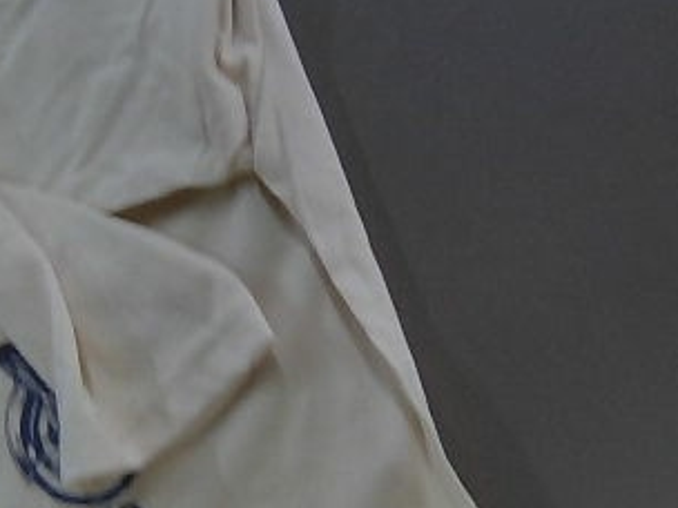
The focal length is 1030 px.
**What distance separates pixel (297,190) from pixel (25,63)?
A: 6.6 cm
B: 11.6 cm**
B

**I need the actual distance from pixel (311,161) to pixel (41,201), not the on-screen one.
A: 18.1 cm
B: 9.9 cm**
B

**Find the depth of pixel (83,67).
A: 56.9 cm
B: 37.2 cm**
B

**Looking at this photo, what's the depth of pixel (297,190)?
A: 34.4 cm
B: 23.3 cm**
A

